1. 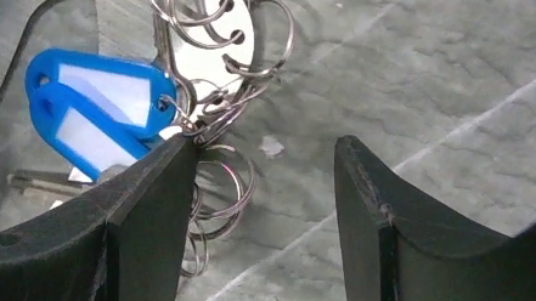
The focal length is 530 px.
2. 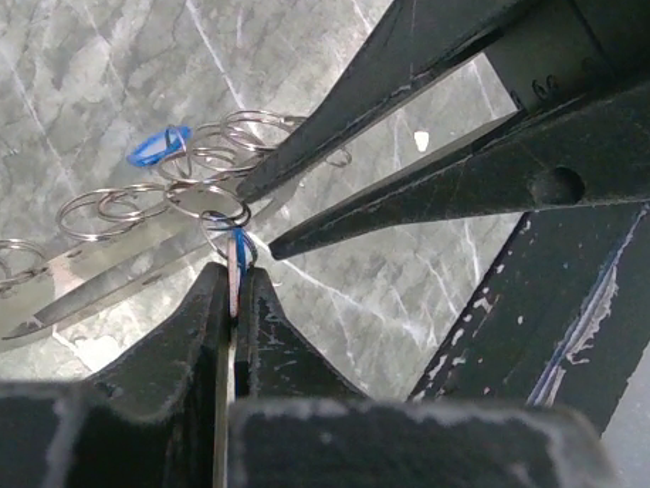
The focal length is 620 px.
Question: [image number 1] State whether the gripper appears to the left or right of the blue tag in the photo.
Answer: right

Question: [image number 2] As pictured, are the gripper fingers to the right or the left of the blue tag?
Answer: right

